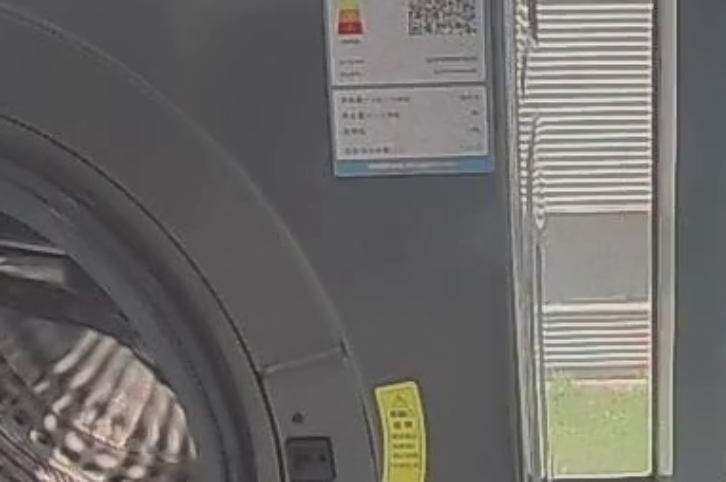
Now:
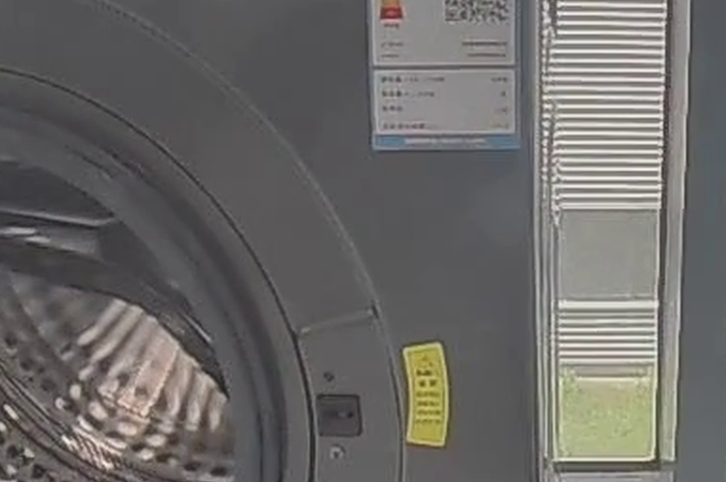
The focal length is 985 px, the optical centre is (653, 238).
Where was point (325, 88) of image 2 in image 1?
[281, 111]
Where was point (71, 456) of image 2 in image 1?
out of view
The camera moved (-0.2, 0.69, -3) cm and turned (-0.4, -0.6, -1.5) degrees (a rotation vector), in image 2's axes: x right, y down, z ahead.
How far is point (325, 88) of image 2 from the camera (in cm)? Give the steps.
Same point in image 1: (281, 111)
Lens distortion: too large to triangulate
Estimated depth ≈ 42.0 cm
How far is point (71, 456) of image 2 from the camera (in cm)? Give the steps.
Same point in image 1: out of view, so can't triangulate
Estimated depth ≈ 60.4 cm
